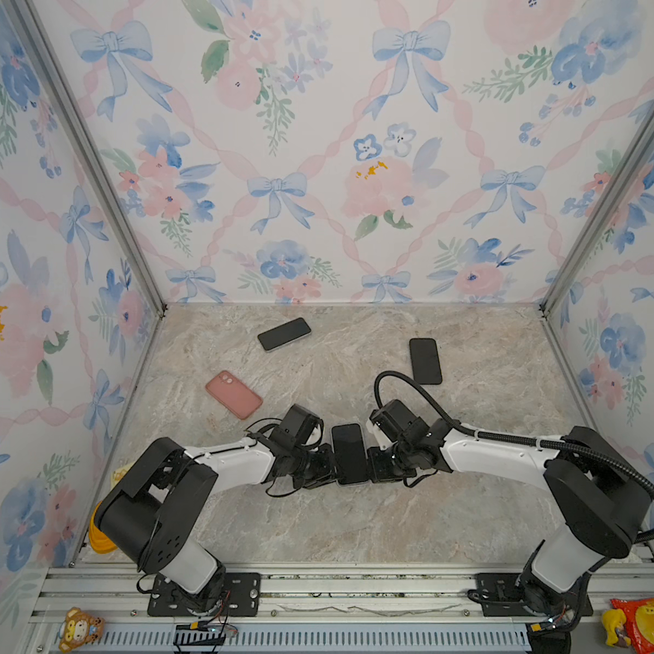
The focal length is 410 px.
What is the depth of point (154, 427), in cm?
98.0
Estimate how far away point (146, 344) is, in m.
1.203
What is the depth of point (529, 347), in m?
1.139
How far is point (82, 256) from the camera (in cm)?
89.8
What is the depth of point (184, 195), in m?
0.994
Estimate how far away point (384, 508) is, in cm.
86.4
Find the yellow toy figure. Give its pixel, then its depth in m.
(614, 619), 0.707 m
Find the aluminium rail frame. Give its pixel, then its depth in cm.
(306, 609), 74.5 cm
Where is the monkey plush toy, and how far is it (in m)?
(78, 629), 0.694 m
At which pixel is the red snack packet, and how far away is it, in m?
(653, 625), 0.715 m
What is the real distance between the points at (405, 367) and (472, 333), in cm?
24.1
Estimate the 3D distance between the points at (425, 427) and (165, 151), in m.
0.811
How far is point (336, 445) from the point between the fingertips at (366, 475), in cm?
10.0
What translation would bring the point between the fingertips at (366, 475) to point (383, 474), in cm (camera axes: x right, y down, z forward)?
2.4, -3.2, -9.8
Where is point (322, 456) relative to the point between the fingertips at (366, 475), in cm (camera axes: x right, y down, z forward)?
-9.4, -6.0, -6.7
